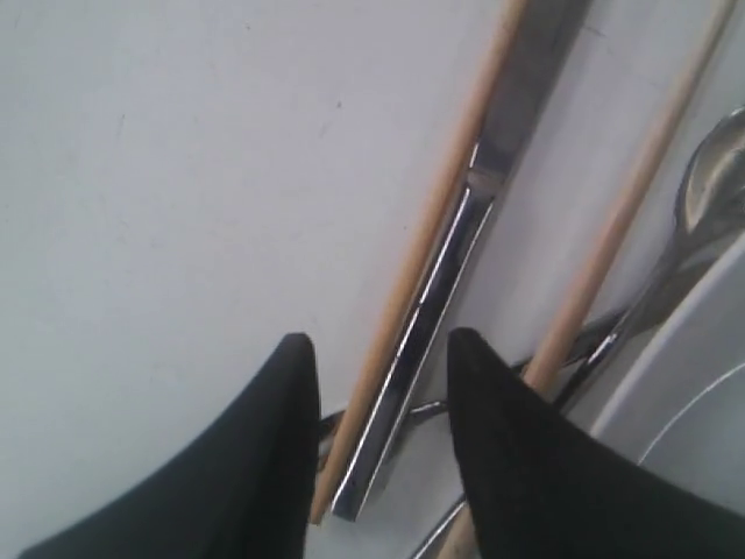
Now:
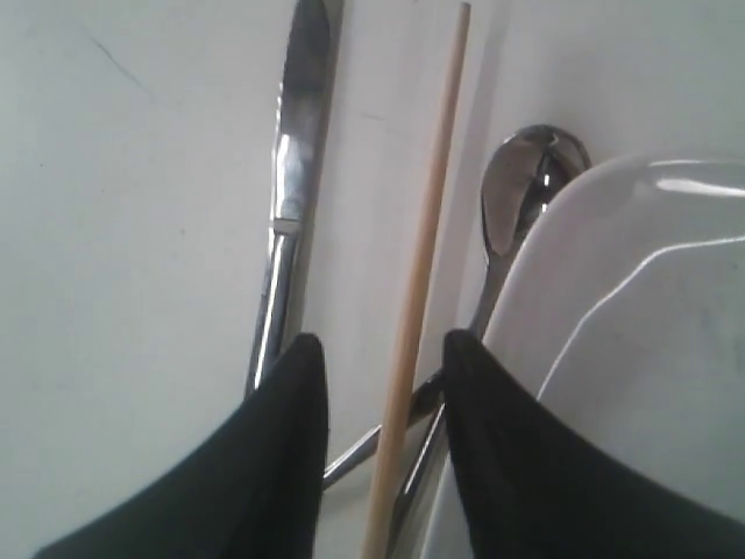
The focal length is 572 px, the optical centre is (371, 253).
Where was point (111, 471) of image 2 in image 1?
[217, 352]
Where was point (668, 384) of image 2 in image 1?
out of view
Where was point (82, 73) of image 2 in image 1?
out of view
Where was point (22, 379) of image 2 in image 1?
[124, 230]
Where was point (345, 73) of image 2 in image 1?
out of view
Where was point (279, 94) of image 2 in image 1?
out of view
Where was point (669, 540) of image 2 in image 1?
on the gripper
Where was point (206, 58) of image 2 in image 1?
out of view
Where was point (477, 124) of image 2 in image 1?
[710, 90]
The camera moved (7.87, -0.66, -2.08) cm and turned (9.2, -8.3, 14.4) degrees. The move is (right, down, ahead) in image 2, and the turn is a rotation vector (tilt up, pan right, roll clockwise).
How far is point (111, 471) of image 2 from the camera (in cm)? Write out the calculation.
Same point in image 1: (217, 352)
Lens distortion: small
With the camera's turn undone = (217, 352) rotated by (-9.2, 8.3, -14.4) degrees = (339, 472)
Shift in x = 339 - 111 = 228 px
Pixels from centre = 339 - 371 = -32 px
Depth = (focal length · move right - pixels from centre · move ahead) / shift = (572 · 7.87 - (-32) · (-2.08)) / 228 = (4501.64 - 66.56) / 228 = 4435.08 / 228 = 19.5 cm
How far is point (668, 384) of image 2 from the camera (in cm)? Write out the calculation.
Same point in image 1: out of view, so can't triangulate
Depth ≈ 16.5 cm
